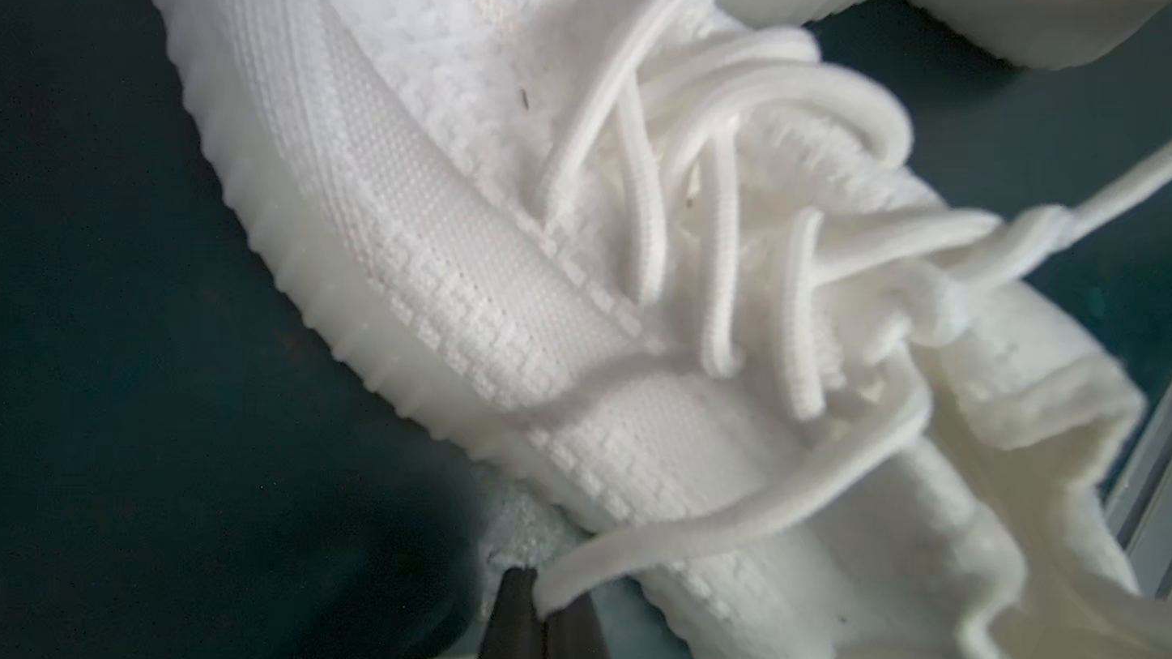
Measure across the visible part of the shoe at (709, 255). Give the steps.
Real span ≈ 9.0 cm
Edge pixels: (557, 608), (805, 34)
Span in pixels = sqrt((805 - 557)^2 + (608 - 34)^2) = 625 px
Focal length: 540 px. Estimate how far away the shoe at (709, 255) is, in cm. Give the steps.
Depth = focal length * real span / span in pixels = 540 * 9.0 / 625 = 7.8 cm
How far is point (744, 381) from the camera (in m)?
0.085
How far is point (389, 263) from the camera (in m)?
0.089
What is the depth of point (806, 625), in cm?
9.6
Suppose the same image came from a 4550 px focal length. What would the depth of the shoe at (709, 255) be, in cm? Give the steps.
Depth = focal length * real span / span in pixels = 4550 * 9.0 / 625 = 65.5 cm
